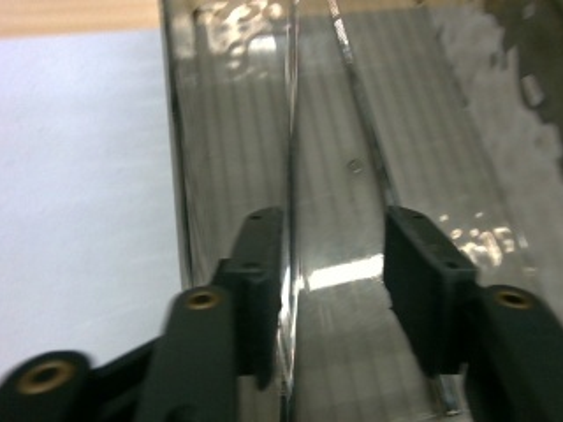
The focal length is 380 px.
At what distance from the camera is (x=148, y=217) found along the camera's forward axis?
18.8cm

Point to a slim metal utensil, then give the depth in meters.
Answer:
(370, 132), 0.206 meters

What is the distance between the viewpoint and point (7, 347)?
0.537 feet

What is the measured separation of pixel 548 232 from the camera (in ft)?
0.545

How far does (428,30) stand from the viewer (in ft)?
0.775

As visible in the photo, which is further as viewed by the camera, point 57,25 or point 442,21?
point 57,25

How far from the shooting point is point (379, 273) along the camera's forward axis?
17.7 cm

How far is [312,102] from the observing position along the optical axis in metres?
0.213

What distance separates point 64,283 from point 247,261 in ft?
0.433

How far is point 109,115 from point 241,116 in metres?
0.072

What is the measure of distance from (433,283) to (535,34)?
0.147 metres

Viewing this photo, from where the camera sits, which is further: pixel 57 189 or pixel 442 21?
pixel 442 21

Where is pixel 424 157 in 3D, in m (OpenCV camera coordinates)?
(0.077, -0.029, 0.201)

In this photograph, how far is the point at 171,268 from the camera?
0.178 meters

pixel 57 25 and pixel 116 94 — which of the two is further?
pixel 57 25

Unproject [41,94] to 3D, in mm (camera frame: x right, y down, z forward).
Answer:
(-132, -64, 215)

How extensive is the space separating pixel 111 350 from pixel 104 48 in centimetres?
17.2

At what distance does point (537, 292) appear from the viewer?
0.175 m
